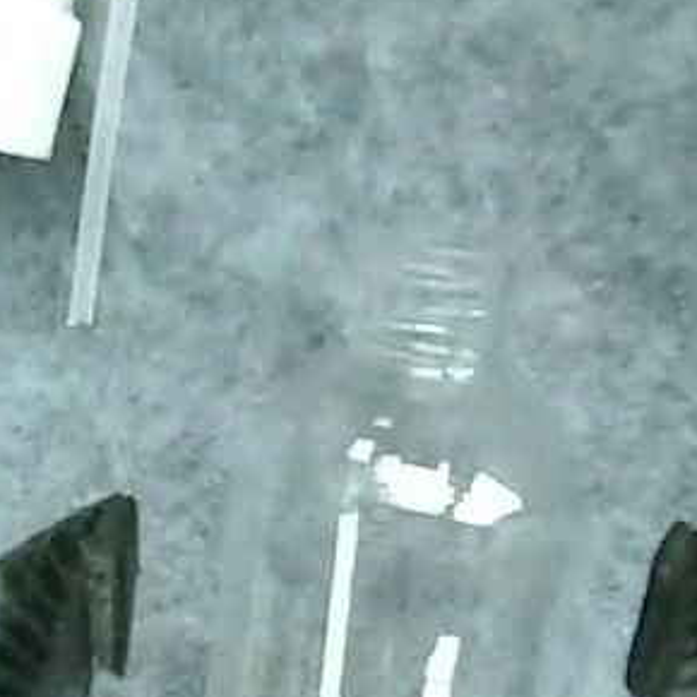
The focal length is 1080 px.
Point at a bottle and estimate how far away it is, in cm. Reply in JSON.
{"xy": [392, 556], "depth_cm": 15.1}
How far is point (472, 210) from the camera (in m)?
0.141
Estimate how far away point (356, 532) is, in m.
0.150
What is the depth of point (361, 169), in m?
0.140
